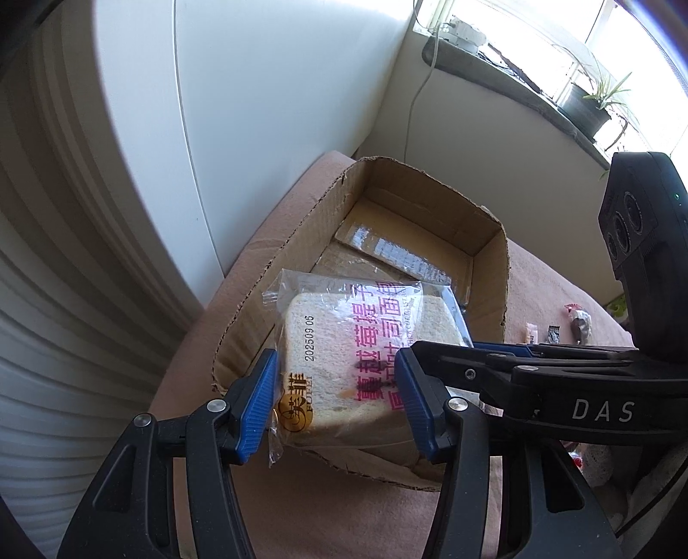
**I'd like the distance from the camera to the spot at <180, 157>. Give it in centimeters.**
10.4 cm

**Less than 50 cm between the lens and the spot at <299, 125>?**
yes

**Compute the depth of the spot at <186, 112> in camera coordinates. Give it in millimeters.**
93 mm

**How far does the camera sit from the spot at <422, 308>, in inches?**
5.6 in

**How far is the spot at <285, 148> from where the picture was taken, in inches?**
9.0 in

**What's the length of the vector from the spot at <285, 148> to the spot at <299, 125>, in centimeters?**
3.1 cm

